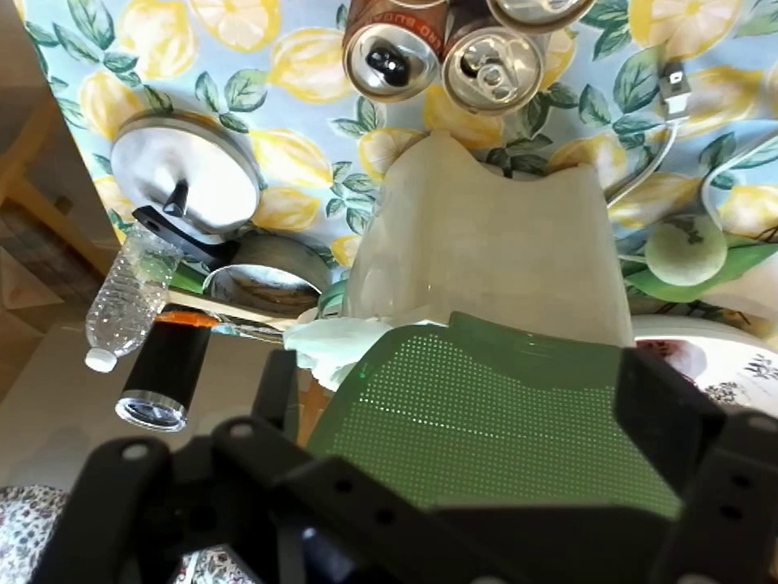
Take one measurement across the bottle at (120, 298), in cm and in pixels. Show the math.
Actual span ≈ 6.5 cm
Edges: (100, 289), (154, 315)
Span in the image = sqrt((154 - 100)^2 + (315 - 289)^2) = 60 px
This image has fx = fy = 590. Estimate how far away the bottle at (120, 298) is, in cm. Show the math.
Distance from the camera = focal length * actual span / span in the image = 590 * 6.5 / 60 = 63.9 cm
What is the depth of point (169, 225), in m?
0.657
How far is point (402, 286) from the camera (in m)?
0.414
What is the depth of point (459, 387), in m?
0.347
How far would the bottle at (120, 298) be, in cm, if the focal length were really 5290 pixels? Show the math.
Distance from the camera = focal length * actual span / span in the image = 5290 * 6.5 / 60 = 573.1 cm
